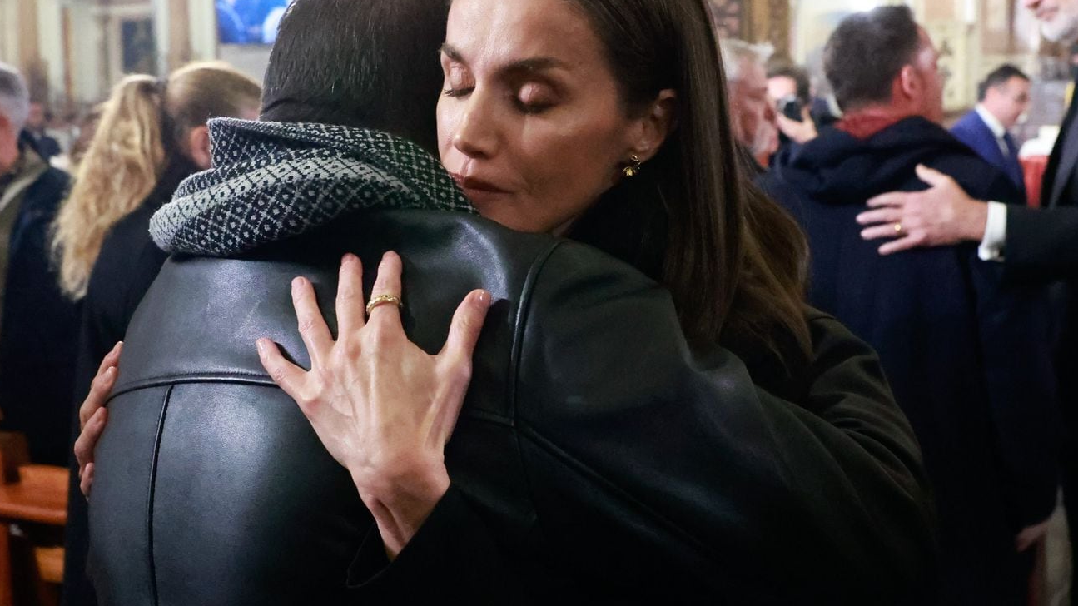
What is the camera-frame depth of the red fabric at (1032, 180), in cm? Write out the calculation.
Opposite edges: (1033, 154), (1033, 207)
Physical size parallel to the image plane ≈ 27.5 cm
Apparent size = 207 - 154 = 53 px
Focal length ≈ 1300 px
Depth = focal length * physical size / apparent size = 1300 * 27.5 / 53 = 674.5 cm
